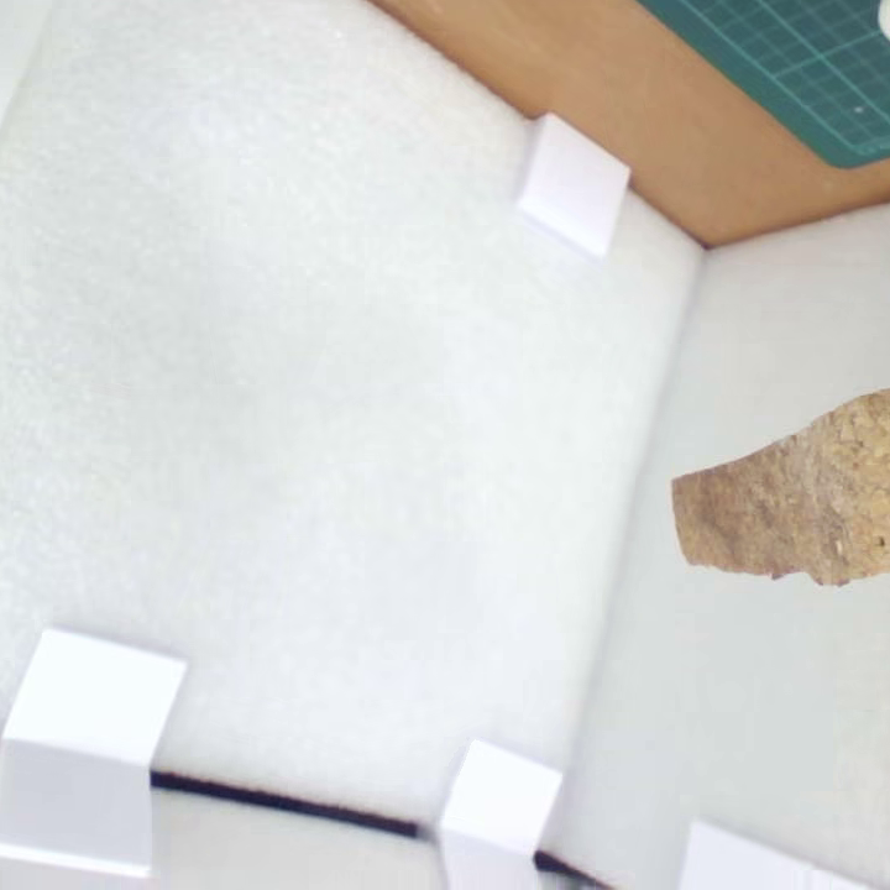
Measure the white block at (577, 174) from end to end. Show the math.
Real span ≈ 6.5 cm
Endpoints: (548, 228), (596, 143)
Span in pixels = √((596 - 548)² + (228 - 143)²) = 98 px
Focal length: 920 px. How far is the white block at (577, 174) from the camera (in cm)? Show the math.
Depth = focal length × real span / span in pixels = 920 × 6.5 / 98 = 61.0 cm
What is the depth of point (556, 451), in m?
0.597
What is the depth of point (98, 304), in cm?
45.8
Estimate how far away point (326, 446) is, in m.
0.518
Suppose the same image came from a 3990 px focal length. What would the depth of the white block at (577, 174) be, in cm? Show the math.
Depth = focal length × real span / span in pixels = 3990 × 6.5 / 98 = 264.6 cm
